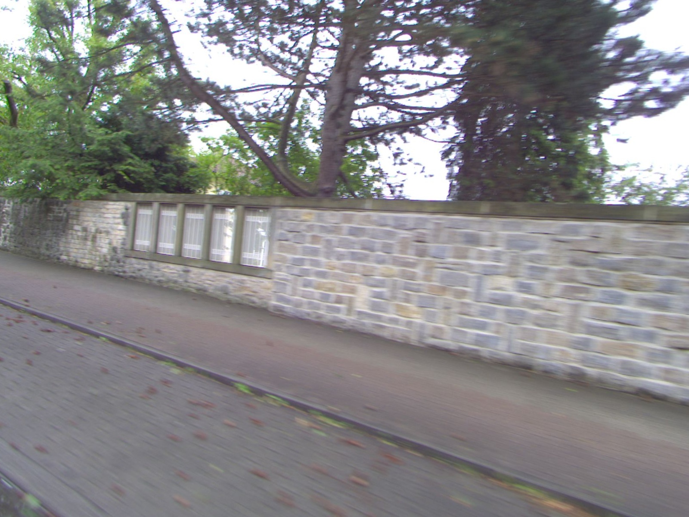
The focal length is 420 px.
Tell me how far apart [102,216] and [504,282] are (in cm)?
1070

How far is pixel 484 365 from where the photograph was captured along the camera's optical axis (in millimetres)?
6272

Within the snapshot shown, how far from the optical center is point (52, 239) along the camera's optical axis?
42.5 feet

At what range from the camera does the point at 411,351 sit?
21.9ft

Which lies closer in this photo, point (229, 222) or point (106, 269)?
point (229, 222)

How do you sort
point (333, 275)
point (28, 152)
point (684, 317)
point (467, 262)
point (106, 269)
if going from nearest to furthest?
point (684, 317) < point (467, 262) < point (333, 275) < point (106, 269) < point (28, 152)

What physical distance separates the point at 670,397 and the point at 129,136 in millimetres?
12814

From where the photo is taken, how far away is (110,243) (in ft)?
37.5

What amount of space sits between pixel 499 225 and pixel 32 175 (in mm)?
12243

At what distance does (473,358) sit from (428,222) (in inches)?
86.3

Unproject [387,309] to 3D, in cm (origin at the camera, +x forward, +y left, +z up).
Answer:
(734, -74, -85)

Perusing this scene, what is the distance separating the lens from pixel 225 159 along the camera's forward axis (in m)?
16.6

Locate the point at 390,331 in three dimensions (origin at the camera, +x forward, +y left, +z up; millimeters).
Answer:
(7284, -784, -1199)

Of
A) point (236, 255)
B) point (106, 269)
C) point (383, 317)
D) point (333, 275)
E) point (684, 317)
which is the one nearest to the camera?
point (684, 317)

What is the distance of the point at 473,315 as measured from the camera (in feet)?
21.7

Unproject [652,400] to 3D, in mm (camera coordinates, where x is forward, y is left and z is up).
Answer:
(5466, -3910, -1730)

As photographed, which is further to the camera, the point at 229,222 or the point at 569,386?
the point at 229,222

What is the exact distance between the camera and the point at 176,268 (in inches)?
395

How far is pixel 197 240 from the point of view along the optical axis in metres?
9.93

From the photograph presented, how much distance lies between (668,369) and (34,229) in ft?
54.3

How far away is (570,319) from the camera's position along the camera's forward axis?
5967 mm

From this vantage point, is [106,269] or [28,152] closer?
[106,269]

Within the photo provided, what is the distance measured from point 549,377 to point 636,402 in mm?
1008
